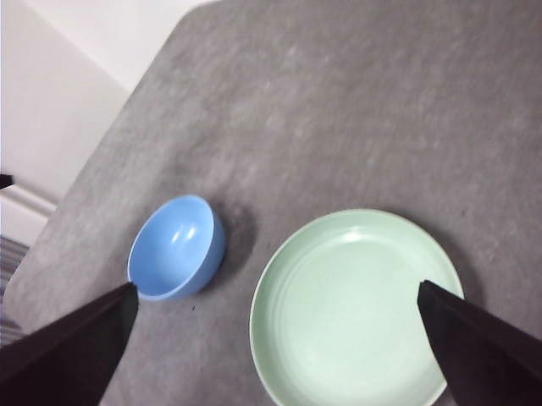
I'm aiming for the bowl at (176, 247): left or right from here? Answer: From what I can see, left.
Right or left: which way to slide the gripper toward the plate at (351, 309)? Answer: Right.
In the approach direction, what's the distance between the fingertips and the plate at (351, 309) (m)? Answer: That'd be 0.195 m.
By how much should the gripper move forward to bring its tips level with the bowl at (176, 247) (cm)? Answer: 35.5 cm or so.
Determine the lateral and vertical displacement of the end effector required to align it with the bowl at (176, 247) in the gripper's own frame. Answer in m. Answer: The gripper should go 0.137 m left and 0.172 m down.
